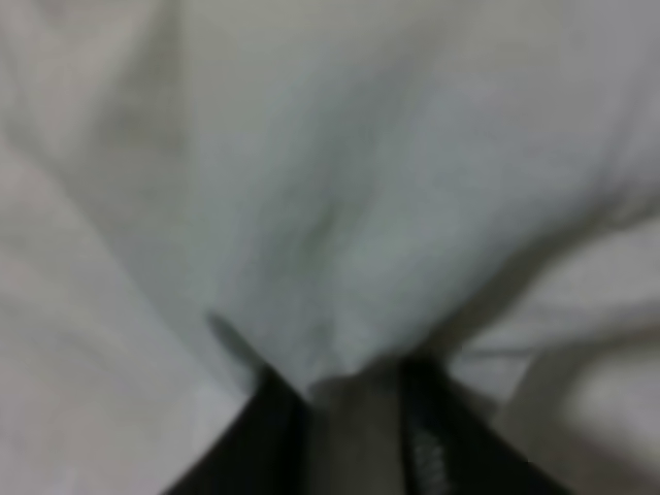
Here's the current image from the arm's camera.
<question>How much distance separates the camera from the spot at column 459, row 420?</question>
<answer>Roughly 0.097 m.</answer>
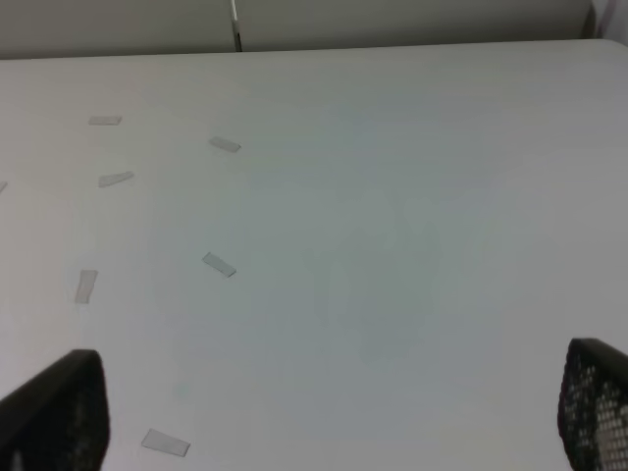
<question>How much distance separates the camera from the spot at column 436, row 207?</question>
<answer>Roughly 0.520 m.</answer>
